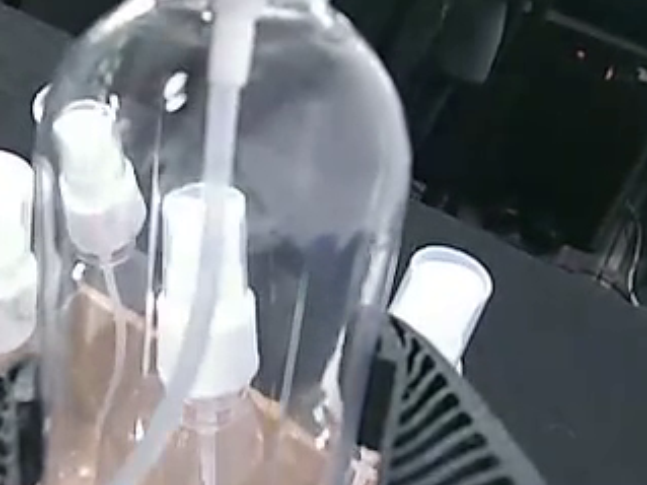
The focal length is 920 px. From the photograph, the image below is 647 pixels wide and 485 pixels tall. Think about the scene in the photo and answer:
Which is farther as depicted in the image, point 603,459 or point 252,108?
point 603,459

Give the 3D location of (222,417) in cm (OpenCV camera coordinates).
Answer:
(-1.3, 2.1, 11.4)

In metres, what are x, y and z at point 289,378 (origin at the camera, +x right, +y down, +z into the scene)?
(-0.004, 0.017, 0.114)

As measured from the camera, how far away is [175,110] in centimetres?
10.2

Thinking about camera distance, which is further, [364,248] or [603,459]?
[603,459]

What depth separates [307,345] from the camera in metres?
0.113

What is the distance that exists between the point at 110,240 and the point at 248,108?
23 millimetres

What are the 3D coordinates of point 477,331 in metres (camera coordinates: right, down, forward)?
(0.061, 0.035, 0.374)

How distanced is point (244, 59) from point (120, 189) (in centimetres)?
2.1

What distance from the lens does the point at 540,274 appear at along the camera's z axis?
0.408 metres

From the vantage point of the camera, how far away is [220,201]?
0.340 feet

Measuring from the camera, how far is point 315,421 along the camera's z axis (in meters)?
0.118

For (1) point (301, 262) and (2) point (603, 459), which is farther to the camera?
(2) point (603, 459)

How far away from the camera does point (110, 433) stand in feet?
0.376

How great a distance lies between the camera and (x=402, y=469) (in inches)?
3.98

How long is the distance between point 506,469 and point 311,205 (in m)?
0.035

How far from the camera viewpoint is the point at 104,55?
0.105 m

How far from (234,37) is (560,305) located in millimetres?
320

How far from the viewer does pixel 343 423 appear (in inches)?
4.68
